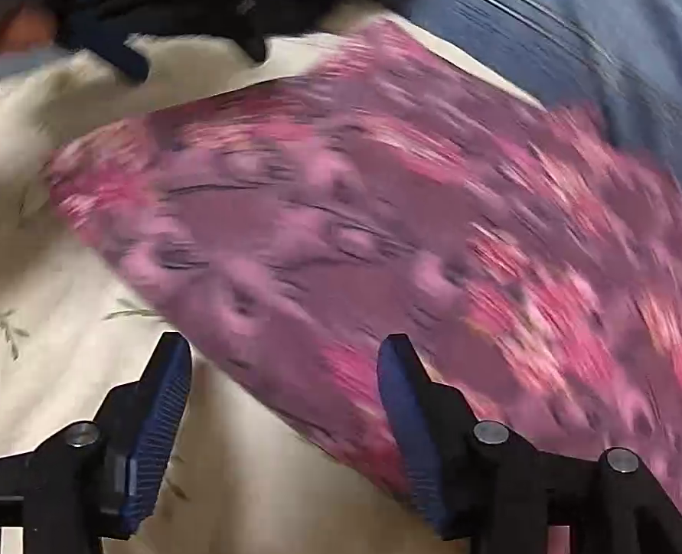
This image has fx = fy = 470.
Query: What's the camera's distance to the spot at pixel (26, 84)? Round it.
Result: Around 18cm
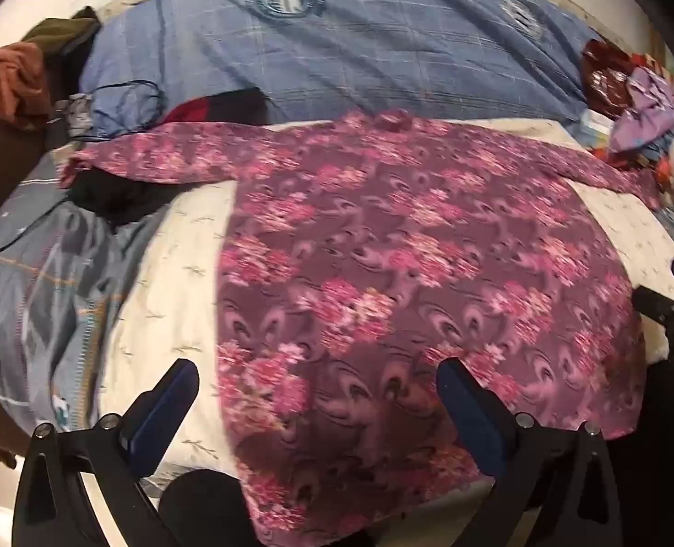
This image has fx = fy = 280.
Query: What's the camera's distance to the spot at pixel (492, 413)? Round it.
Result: Around 7cm
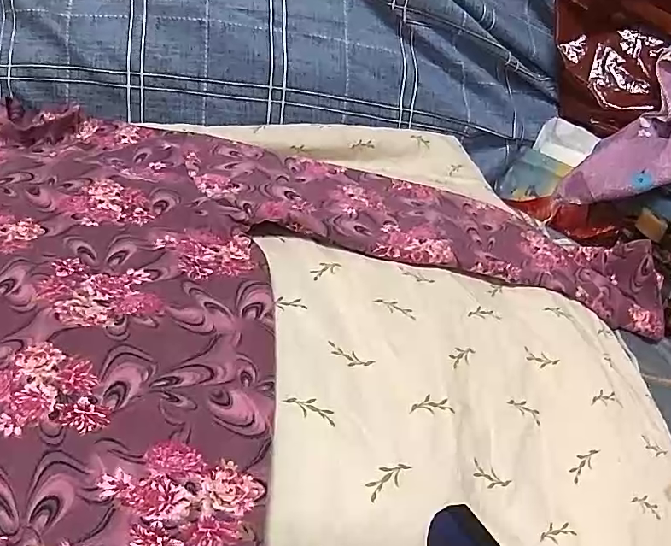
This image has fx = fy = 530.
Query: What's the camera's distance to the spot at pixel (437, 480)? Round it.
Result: Around 23cm
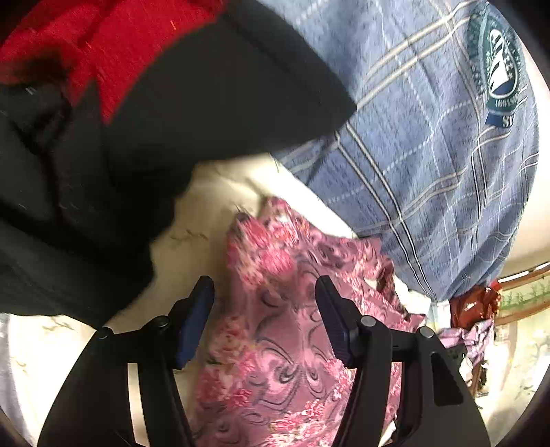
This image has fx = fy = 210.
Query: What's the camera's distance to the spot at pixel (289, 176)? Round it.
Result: Around 17cm
